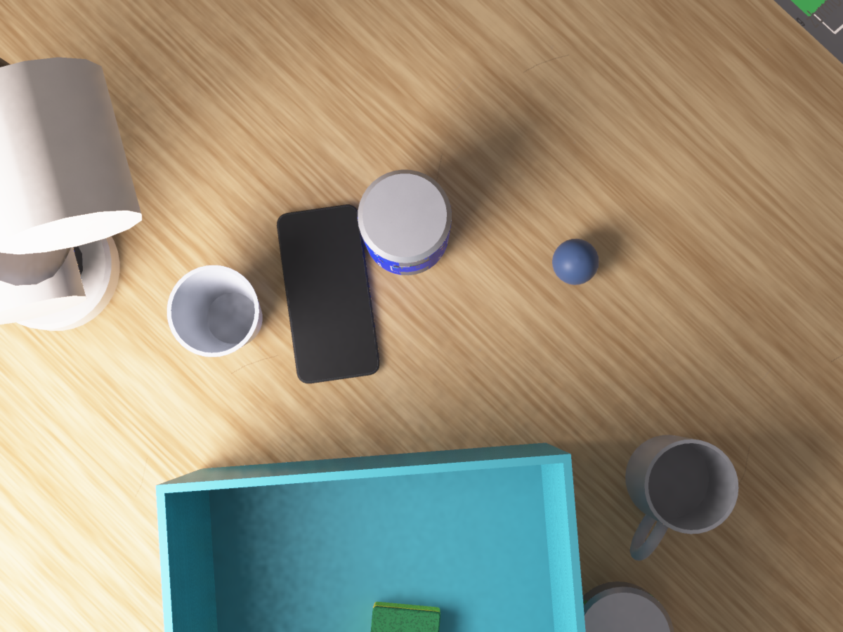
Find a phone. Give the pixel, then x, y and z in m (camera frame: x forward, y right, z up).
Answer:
[328, 294], at (0.999, -0.081, 0.019)

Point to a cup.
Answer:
(213, 311)

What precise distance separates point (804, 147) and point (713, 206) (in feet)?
0.316

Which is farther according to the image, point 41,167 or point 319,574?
point 319,574

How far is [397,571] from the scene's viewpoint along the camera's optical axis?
0.990 metres

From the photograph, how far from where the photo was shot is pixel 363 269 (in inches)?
39.39

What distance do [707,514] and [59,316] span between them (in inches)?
22.27

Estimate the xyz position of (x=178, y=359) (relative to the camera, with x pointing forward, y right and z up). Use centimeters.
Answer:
(100.4, -21.2, -3.8)

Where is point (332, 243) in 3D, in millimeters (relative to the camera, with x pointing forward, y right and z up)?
(1002, -77, 63)

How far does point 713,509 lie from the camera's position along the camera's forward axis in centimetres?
94.6

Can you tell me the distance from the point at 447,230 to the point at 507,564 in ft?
0.981

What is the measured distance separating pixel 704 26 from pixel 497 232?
26.1 cm

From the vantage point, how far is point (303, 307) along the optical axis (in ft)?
3.276

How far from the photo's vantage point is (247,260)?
1.010 m

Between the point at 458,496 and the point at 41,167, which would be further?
the point at 458,496

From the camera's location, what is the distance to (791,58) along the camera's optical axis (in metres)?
1.020

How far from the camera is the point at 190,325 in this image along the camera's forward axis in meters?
0.951

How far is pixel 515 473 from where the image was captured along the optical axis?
0.995 metres
